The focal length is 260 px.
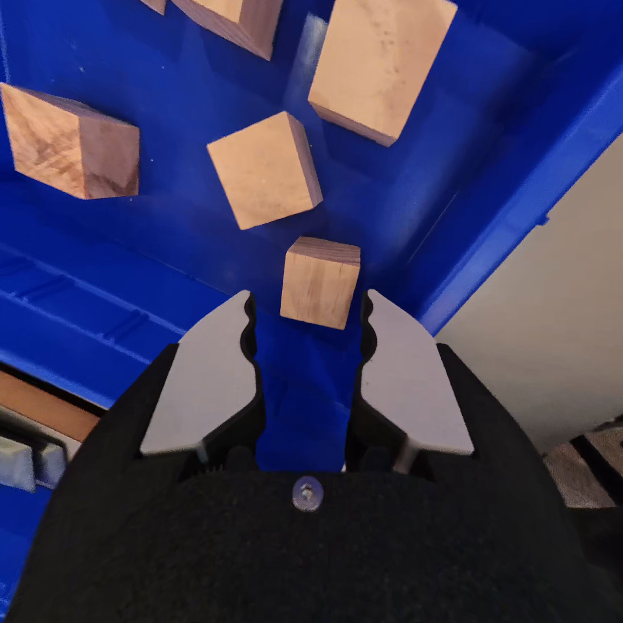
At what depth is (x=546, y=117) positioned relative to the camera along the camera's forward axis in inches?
3.92

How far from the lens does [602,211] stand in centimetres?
13.6

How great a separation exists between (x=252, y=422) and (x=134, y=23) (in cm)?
20.0

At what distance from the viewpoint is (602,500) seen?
1205 mm

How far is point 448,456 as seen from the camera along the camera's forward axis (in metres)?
0.059

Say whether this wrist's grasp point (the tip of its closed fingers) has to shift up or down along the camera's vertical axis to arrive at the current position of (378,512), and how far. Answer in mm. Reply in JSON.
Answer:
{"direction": "down", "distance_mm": 45}

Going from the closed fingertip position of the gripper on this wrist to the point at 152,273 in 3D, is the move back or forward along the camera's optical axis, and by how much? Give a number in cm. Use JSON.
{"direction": "forward", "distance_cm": 3.9}

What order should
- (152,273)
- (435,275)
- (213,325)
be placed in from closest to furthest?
1. (213,325)
2. (435,275)
3. (152,273)

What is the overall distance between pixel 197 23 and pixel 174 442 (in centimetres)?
18.5

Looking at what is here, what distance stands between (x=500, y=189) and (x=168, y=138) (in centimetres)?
17.6

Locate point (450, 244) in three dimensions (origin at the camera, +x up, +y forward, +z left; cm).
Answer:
(3.2, 12.6, -6.7)

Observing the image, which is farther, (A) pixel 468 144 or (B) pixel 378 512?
(A) pixel 468 144

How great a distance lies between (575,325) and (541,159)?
0.420ft

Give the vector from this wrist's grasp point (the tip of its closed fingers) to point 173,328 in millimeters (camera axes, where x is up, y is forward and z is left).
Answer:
(-20, 14, 82)

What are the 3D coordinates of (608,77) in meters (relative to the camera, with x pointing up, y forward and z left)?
(0.072, 0.081, -0.092)

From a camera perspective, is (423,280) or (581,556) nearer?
(581,556)

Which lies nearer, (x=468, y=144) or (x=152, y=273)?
(x=468, y=144)

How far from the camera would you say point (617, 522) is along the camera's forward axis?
0.222m

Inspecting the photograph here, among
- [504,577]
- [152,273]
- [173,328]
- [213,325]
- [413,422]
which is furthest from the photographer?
[152,273]

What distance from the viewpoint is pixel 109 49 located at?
13.9 centimetres

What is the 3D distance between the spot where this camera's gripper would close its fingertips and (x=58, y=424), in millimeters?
357

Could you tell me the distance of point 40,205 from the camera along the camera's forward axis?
0.183m

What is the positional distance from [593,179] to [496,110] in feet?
0.199

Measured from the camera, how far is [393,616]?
0.119ft

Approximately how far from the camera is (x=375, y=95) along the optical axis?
0.321ft

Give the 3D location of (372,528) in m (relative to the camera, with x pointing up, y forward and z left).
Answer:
(-0.037, 0.045, -0.010)

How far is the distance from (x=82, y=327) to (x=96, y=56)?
146 millimetres
